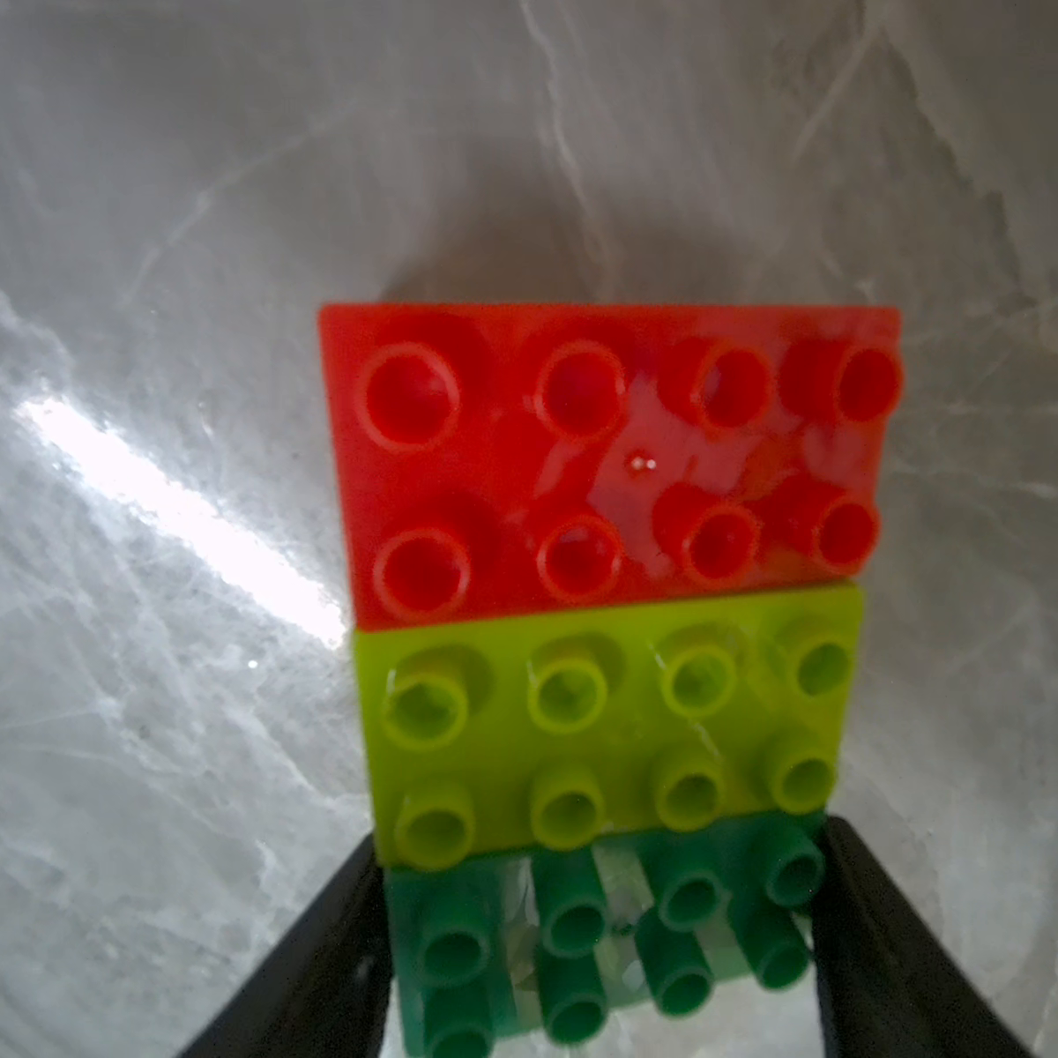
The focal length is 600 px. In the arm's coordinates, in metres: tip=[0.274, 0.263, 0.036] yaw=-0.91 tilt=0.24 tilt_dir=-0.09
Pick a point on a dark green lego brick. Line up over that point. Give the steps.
Dark green lego brick: at (651, 916)
Spot straight below the gripper: (577, 865)
Error right in the image ≈ 0.008 m
Error up in the image ≈ 0.002 m
Image right, in the arm's axes = (cos(yaw), sin(yaw)) = (cos(-0.91), sin(-0.91)) = (0.614, -0.790)
Image up, in the arm's axes = (-sin(yaw), cos(yaw)) = (0.790, 0.614)
Move = error right * image right + error up * image up = 0.008 * (0.614, -0.790) + 0.002 * (0.790, 0.614) = (0.006, -0.005) m
Target = tip + move = (0.274, 0.263) + (0.006, -0.005) = (0.280, 0.258) m
Length of the move = sqrt(0.006^2 + (-0.005)^2) = 0.008 m
Lined up to begin with (within 0.02 m)? 0.008 < 0.02, so yes
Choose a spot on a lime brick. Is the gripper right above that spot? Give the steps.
Lime brick: at (563, 729)
Spot straight below the gripper: (577, 865)
Error right in the image ≈ -0.005 m
Error up in the image ≈ 0.034 m
Image right, in the arm's axes = (cos(yaw), sin(yaw)) = (cos(-0.91), sin(-0.91)) = (0.614, -0.790)
Image up, in the arm's axes = (-sin(yaw), cos(yaw)) = (0.790, 0.614)
Move = error right * image right + error up * image up = -0.005 * (0.614, -0.790) + 0.034 * (0.790, 0.614) = (0.024, 0.025) m
Target = tip + move = (0.274, 0.263) + (0.024, 0.025) = (0.298, 0.288) m
Length of the move = sqrt(0.024^2 + 0.025^2) = 0.035 m
Lined up (within 0.02 m)? 0.035 >= 0.02, so no
